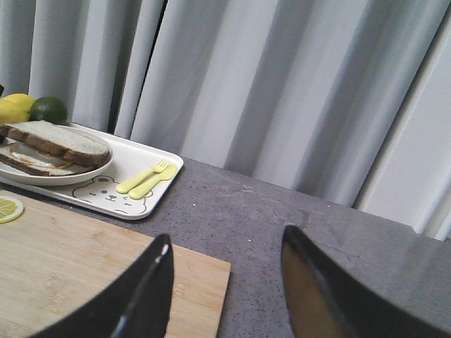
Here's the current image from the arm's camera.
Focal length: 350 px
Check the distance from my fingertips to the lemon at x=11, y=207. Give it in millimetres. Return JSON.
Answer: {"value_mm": 419}
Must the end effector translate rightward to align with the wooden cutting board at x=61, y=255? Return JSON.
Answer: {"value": false}
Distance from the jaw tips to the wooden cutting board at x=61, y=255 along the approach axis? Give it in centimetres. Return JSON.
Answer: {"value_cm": 23.1}
